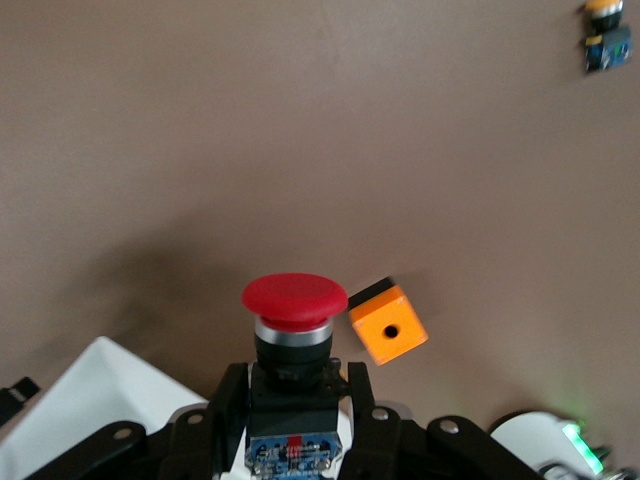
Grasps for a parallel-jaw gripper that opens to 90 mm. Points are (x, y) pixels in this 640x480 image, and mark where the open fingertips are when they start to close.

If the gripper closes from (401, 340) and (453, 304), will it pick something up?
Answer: No

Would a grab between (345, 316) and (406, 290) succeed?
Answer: Yes

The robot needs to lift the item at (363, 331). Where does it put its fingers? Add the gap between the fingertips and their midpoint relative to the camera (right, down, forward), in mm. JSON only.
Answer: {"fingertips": [[355, 334], [414, 303]], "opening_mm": 90, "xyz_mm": [84, 104, 521]}

